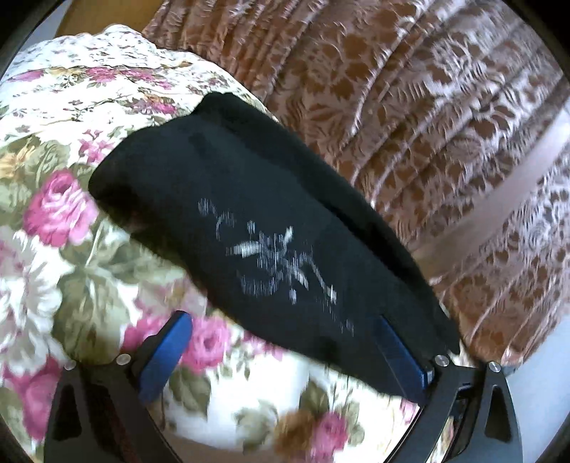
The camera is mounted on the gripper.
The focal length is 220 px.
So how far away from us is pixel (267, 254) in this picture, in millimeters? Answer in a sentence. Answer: Pixel (267, 254) sits 159 millimeters from the camera.
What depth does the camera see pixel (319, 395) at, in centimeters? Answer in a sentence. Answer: Seen from the camera, pixel (319, 395) lies at a depth of 11.7 centimeters.
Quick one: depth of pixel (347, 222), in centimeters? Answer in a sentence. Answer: From where the picture was taken, pixel (347, 222) is about 28.3 centimeters away.
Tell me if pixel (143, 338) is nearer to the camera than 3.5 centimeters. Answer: No.
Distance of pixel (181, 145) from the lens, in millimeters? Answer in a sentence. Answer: Pixel (181, 145) appears at a camera distance of 163 millimeters.
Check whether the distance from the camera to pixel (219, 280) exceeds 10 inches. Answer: No.
